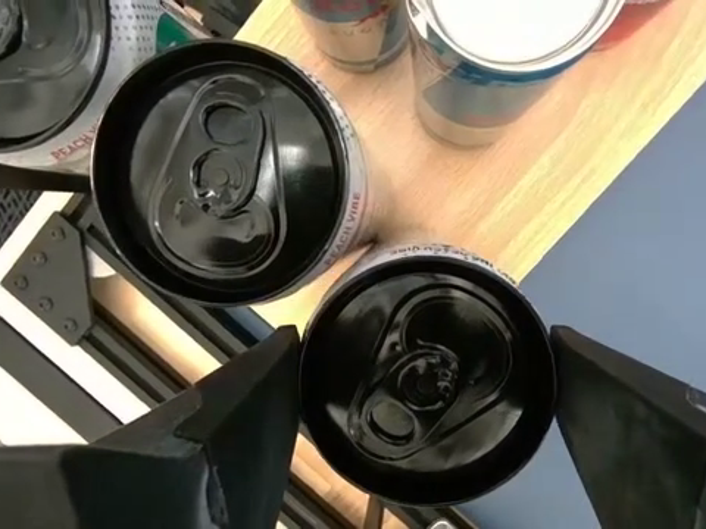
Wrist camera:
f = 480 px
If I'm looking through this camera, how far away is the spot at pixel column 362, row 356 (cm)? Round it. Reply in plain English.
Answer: The spot at pixel column 362, row 356 is at a depth of 10 centimeters.
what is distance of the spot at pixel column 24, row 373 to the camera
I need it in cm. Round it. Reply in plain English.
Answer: The spot at pixel column 24, row 373 appears at a camera distance of 14 centimeters.
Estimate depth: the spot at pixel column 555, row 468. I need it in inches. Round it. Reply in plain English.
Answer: Along the camera's viewing axis, the spot at pixel column 555, row 468 is 11 inches out.
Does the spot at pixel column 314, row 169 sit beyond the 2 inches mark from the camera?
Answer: Yes.
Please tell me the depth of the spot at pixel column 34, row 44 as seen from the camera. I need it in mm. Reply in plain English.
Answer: In this image, the depth of the spot at pixel column 34, row 44 is roughly 103 millimeters.
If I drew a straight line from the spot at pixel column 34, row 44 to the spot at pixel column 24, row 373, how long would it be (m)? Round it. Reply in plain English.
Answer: Between the spot at pixel column 34, row 44 and the spot at pixel column 24, row 373, the distance is 0.09 meters.
